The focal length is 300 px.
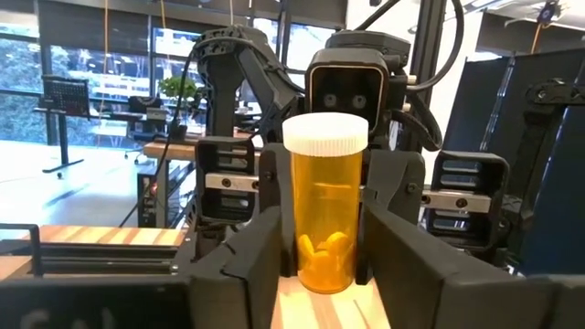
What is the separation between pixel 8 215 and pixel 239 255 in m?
3.358

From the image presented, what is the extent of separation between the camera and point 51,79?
3.735m

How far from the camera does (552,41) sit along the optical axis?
4.709 metres

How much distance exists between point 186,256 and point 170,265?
33mm

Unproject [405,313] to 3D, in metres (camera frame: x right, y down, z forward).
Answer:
(0.028, 0.037, 0.074)

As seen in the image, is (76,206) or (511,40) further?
(511,40)

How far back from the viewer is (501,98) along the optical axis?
2.510 meters

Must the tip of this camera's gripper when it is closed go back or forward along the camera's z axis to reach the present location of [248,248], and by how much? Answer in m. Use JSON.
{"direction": "back", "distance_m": 0.038}

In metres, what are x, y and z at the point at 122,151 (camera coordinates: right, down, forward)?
(-2.380, -0.223, 4.060)

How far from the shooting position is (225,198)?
0.653 feet

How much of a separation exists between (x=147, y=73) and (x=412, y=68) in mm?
4311

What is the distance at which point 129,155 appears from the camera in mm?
4081

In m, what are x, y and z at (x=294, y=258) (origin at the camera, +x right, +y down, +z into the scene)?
(0.000, 0.033, 0.109)

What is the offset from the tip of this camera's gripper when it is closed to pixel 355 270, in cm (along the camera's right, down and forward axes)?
(1.2, 1.9, -0.1)

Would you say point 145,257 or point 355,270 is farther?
point 145,257

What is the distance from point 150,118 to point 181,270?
405.4 cm

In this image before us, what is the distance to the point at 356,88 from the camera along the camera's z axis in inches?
7.02

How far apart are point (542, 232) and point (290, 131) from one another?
2675mm

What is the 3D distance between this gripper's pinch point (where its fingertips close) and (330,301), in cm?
46.0

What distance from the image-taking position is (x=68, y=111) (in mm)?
3804

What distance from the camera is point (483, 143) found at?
2591 mm

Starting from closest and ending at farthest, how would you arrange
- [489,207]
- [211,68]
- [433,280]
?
[433,280] → [489,207] → [211,68]

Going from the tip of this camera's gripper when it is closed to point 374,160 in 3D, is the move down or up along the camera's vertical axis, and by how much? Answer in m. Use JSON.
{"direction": "up", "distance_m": 0.023}

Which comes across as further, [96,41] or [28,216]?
[96,41]

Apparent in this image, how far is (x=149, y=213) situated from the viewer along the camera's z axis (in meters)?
2.200

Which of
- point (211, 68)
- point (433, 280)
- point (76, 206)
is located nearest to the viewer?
point (433, 280)

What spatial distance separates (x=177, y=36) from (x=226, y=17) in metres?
0.711
